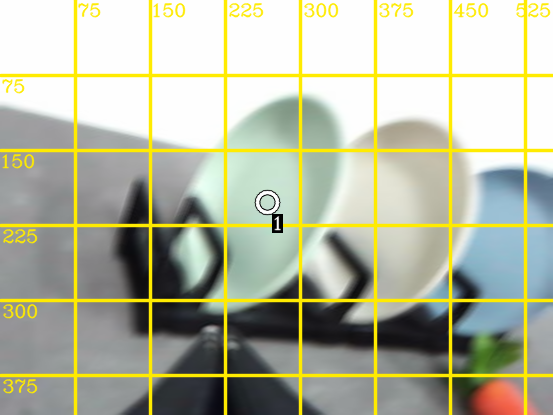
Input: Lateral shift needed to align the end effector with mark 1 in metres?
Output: In the left-right direction, mark 1 is displaced from the claw by 0.043 m to the right.
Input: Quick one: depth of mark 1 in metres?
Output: From the lens, mark 1 is about 0.487 m away.
